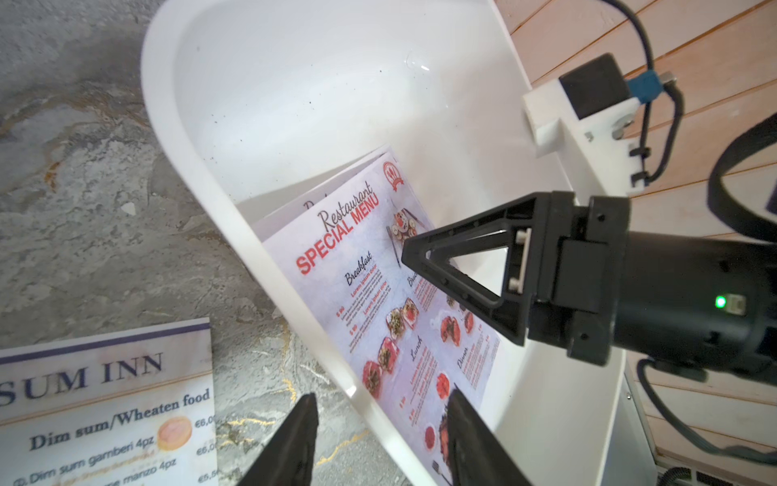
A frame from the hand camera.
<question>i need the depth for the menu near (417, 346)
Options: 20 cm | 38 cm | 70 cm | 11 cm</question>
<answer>20 cm</answer>
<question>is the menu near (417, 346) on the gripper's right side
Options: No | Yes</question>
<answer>Yes</answer>
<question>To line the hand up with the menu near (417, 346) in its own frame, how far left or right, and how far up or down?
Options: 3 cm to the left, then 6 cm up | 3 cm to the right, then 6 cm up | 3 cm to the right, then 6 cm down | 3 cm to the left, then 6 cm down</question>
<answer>3 cm to the right, then 6 cm down</answer>
